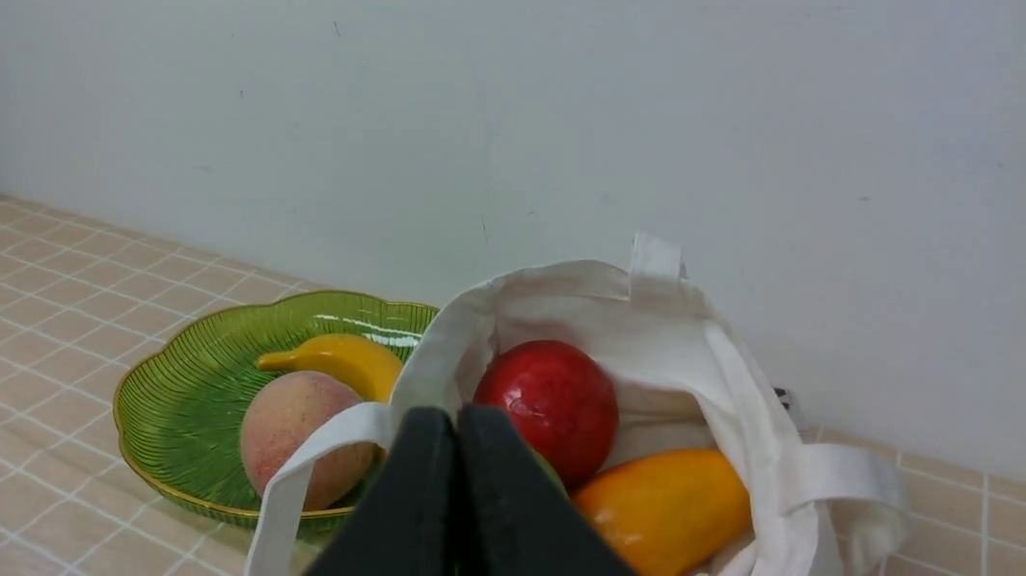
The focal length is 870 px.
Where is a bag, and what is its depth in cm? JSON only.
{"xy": [637, 317], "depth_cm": 48.6}
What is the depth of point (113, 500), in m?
0.56
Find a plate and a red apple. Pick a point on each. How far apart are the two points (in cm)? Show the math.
Plate: at (188, 389), depth ≈ 63.6 cm
Red apple: at (544, 381), depth ≈ 47.0 cm
Gap across the image ≈ 23.8 cm
Depth gap = 63.6 - 47.0 = 16.6 cm
Straight-line distance = √(gap across the image² + depth gap²) = √(23.8² + 16.6²) = 29.0 cm
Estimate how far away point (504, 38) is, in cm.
61.1
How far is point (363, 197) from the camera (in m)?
0.73
